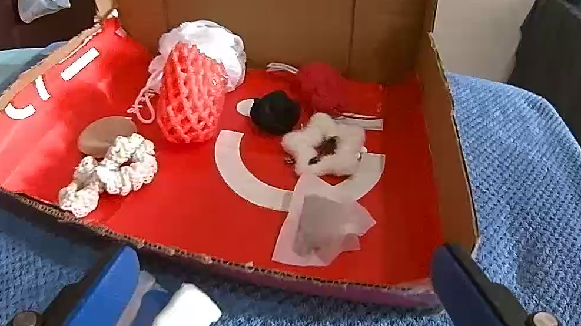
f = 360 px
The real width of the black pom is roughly 3.9 centimeters.
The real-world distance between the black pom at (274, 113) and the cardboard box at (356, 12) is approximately 13.7 centimeters.
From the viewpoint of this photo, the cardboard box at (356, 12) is 33.4 centimeters away.
